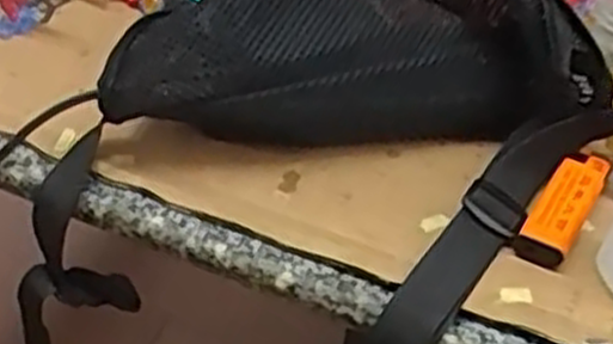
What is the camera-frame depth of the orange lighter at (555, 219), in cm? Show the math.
Edges: (591, 154), (531, 263)
Physical size parallel to the image plane ≈ 6.1 cm
Size in the image = √((591 − 531)² + (263 − 154)²) = 124 px
Focal length ≈ 940 px
Depth = focal length × physical size ÷ size in the image = 940 × 6.1 ÷ 124 = 46.2 cm
